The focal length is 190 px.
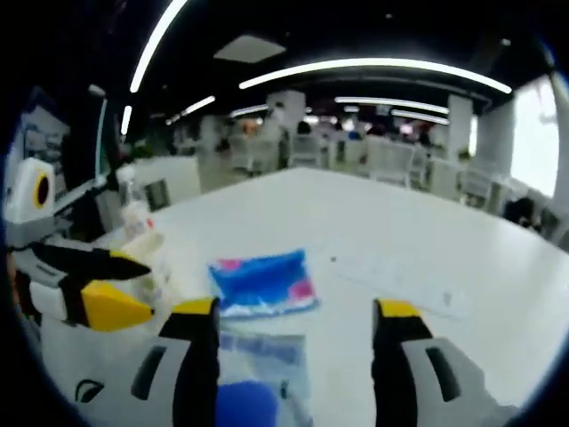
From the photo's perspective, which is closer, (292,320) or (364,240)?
(292,320)

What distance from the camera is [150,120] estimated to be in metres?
3.278

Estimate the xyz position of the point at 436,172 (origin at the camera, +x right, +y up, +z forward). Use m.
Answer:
(2.021, 0.639, 2.062)

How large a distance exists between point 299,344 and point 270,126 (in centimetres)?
330.7

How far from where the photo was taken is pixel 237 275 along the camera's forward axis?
22.2cm

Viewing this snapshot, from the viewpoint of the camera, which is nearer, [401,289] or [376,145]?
[401,289]

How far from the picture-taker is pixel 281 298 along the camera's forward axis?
0.716 ft

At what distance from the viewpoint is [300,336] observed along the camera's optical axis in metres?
0.150

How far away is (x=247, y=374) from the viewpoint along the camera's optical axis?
12.4cm

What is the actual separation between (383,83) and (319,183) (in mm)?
5267

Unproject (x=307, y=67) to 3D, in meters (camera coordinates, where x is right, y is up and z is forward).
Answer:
(0.285, 3.059, 2.955)

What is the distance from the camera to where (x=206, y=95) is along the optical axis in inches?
155.93

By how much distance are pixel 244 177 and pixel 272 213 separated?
2744 millimetres

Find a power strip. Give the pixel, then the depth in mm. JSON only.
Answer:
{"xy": [404, 276], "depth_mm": 247}

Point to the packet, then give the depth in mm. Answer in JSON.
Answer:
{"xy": [260, 283], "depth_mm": 225}

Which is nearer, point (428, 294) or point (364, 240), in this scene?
point (428, 294)

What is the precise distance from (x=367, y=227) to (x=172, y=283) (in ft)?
1.279

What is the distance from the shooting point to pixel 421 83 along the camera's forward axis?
307.8 cm

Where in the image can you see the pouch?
(253, 382)

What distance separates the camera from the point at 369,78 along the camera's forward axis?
141.93 inches
